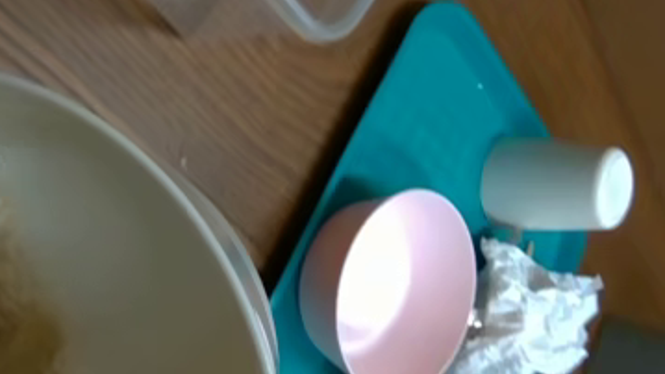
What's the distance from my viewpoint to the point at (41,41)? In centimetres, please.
Close to 24.2 centimetres.
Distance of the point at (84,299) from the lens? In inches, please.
Close to 5.0 inches.
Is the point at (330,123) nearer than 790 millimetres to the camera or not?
yep
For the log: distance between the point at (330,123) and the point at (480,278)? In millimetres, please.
The distance is about 155 millimetres.
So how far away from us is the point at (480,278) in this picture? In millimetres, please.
Somewhere near 420 millimetres.
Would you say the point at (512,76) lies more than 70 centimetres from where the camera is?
nope
